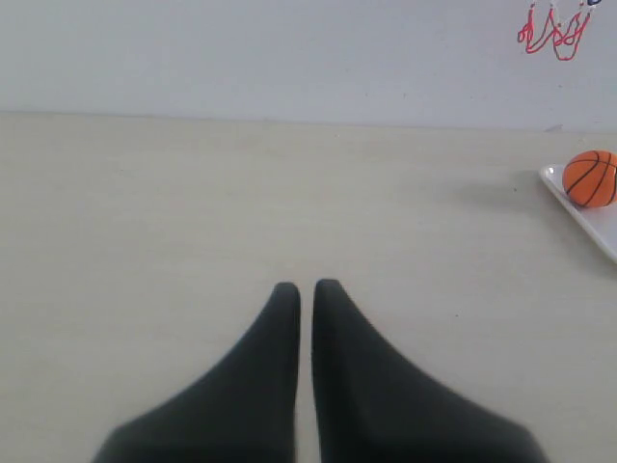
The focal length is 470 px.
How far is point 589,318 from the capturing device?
382 mm

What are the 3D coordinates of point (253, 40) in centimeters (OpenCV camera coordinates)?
(-7.0, -22.3, 62.5)

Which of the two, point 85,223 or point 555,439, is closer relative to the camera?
point 555,439

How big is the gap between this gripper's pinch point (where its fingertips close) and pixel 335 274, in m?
0.293

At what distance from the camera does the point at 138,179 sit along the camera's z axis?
21.26 inches

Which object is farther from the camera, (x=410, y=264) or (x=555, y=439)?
(x=410, y=264)

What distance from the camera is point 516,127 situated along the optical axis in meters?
0.694

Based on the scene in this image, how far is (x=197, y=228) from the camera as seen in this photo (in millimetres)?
466

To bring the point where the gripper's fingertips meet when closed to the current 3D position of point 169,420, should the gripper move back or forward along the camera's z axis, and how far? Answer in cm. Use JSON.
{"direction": "back", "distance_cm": 6.1}

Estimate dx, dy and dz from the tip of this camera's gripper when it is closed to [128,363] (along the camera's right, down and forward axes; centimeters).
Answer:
(-12.6, 7.5, 21.3)

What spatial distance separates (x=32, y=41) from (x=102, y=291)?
0.430 meters

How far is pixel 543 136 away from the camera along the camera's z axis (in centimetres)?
68.3

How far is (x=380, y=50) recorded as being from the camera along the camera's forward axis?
0.630 metres

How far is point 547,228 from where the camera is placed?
48.5cm

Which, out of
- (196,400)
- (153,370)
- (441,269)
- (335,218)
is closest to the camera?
(196,400)

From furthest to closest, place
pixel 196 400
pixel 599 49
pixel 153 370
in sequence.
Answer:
1. pixel 599 49
2. pixel 153 370
3. pixel 196 400

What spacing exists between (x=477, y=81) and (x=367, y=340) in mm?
639

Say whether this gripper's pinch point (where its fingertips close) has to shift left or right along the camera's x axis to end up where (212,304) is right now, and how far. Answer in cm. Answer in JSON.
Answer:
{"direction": "left", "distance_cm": 7.7}

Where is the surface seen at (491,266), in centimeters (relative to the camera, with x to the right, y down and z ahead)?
(16.7, 5.1, 43.1)

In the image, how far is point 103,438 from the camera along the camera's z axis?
28.2 cm

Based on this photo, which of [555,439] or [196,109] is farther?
[196,109]

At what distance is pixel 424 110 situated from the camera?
67.7 cm

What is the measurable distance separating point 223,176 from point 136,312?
22.0 cm

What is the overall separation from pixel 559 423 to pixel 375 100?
471 mm

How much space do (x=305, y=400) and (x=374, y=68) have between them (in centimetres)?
47.0

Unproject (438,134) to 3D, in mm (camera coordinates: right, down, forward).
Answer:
(186, -107, 672)

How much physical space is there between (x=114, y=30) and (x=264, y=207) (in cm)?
33.4
